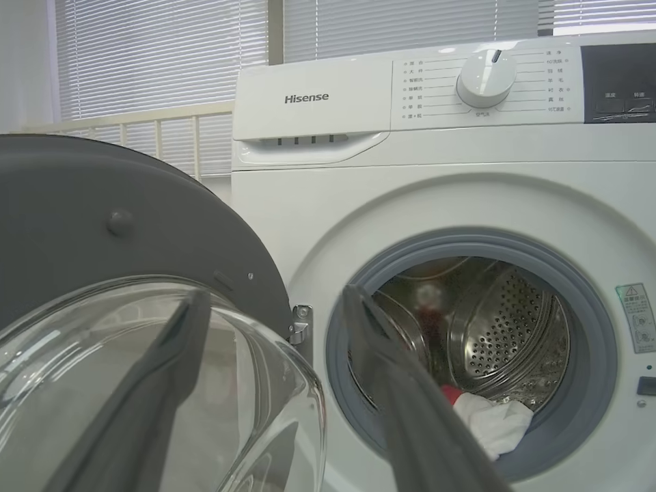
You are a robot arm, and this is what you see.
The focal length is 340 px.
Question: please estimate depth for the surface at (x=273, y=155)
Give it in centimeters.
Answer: 44.1cm.

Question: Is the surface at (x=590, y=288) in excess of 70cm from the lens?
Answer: Nope.

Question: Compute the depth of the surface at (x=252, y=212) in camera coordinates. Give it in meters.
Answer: 0.447m.

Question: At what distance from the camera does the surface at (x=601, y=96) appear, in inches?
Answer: 14.7in.

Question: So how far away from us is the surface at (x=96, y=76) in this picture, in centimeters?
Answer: 161.9cm.

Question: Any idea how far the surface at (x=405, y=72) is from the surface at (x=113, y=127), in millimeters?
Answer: 1534mm.

